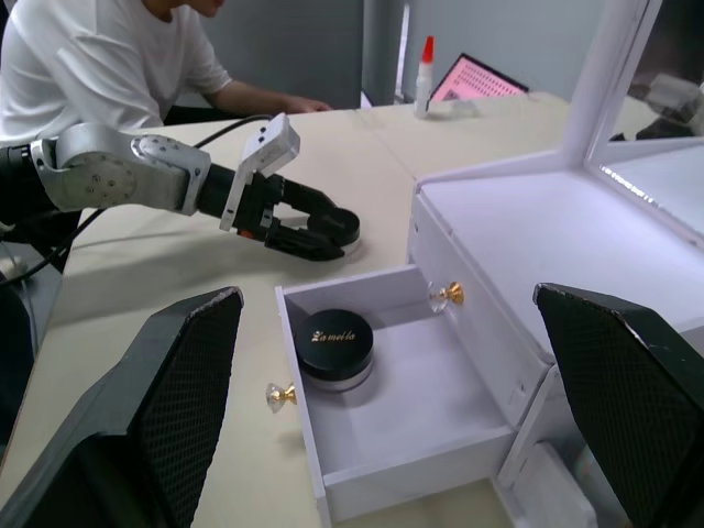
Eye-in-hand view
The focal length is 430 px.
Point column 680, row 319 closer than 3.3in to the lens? nope
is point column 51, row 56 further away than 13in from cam yep
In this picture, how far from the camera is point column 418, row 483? Depth: 8.8in.
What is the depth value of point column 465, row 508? 9.5in from the camera.
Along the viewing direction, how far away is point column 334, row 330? About 11.3in.
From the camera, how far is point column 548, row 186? Roughly 11.5in.
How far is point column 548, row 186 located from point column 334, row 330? The distance is about 6.8in.
